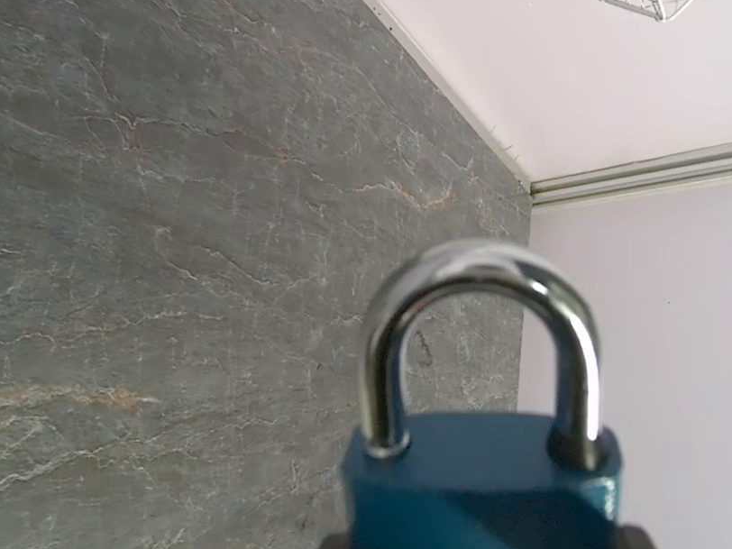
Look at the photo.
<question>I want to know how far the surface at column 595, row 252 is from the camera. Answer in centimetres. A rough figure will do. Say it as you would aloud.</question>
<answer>Eighty-six centimetres.</answer>
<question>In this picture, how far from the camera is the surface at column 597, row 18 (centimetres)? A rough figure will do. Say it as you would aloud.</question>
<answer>Sixty-two centimetres.</answer>
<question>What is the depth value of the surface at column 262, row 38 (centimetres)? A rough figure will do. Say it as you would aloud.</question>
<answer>Fifty-two centimetres.</answer>
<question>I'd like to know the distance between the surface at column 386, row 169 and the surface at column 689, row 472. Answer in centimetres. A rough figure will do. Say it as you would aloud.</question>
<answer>Fifty centimetres.</answer>
